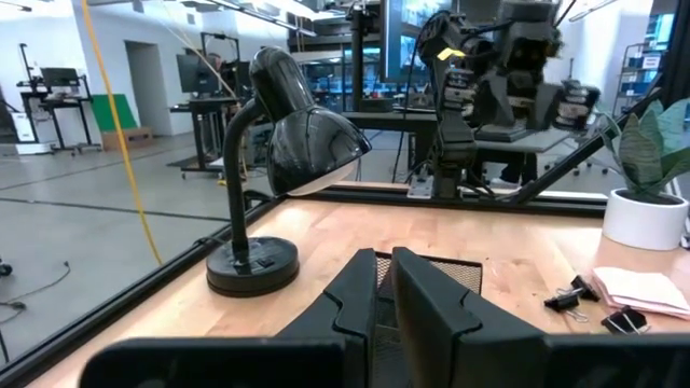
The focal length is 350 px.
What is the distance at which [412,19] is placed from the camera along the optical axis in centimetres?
128.9

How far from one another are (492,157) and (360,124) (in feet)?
1.721

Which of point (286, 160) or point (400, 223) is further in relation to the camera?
point (400, 223)

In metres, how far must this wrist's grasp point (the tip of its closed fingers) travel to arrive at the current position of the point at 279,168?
0.263

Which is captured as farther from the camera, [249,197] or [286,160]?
[249,197]

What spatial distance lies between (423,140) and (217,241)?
2.873 feet

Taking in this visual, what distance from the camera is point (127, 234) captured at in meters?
2.734

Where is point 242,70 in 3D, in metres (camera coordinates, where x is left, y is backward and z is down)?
(1.396, -4.589, -1.675)

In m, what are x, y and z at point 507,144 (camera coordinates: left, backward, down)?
(-0.499, -1.088, -0.164)

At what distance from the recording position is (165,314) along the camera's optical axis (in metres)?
0.404

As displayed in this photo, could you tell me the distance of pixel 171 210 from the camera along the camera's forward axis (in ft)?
10.483

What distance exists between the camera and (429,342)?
0.073 meters

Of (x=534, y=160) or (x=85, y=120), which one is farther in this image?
(x=85, y=120)

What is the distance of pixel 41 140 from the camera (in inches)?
208.75

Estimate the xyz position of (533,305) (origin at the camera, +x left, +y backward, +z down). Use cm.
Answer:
(-21.8, -40.9, 12.7)

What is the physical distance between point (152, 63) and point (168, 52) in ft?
0.995

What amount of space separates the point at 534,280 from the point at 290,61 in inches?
16.11

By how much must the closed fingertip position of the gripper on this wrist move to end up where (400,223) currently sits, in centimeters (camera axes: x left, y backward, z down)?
(-8.9, -55.2, 3.0)

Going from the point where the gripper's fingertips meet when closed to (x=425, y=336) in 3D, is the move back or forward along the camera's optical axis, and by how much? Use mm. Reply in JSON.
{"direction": "back", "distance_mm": 35}

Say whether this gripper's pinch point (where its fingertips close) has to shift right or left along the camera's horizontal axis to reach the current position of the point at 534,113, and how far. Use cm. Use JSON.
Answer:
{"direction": "right", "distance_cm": 20.8}

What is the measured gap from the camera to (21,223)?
116.69 inches

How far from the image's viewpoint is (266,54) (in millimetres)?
354

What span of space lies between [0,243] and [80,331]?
3249 millimetres

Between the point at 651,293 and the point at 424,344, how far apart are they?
18.66 inches

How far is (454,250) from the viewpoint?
21.60 inches

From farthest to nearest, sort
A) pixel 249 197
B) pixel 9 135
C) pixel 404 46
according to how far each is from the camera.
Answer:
pixel 9 135, pixel 404 46, pixel 249 197

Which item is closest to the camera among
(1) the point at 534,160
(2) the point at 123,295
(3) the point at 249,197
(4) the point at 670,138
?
(2) the point at 123,295
